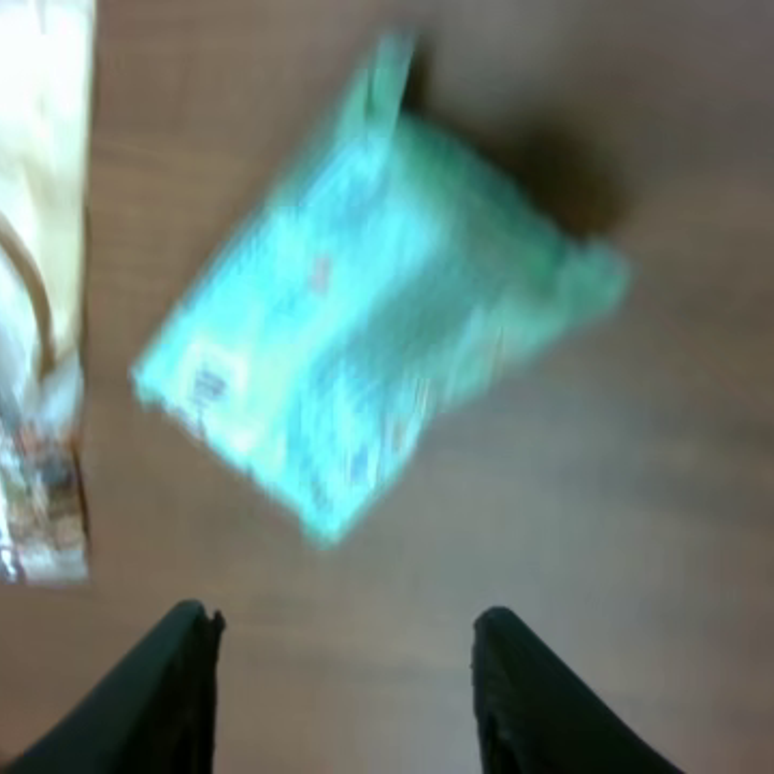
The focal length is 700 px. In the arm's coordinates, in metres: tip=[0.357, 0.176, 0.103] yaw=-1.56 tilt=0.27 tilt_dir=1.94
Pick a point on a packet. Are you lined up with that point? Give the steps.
Packet: pixel (394, 280)
Spot straight below the gripper: (449, 369)
Offset right in the picture: about -0.014 m
Offset up in the picture: about 0.019 m
Picture right, in the arm's axes = (cos(yaw), sin(yaw)) = (cos(-1.56), sin(-1.56)) = (0.011, -1.000)
Picture up, in the arm's axes = (-sin(yaw), cos(yaw)) = (1.000, 0.011)
Move = offset right * picture right + offset up * picture up = -0.014 * (0.011, -1.000) + 0.019 * (1.000, 0.011) = (0.019, 0.014) m
Goal = tip + move = (0.357, 0.176) + (0.019, 0.014) = (0.376, 0.190) m
Distance to move = sqrt(0.019^2 + 0.014^2) = 0.024 m
Lined up (within 0.02 m)? 0.024 >= 0.02, so no
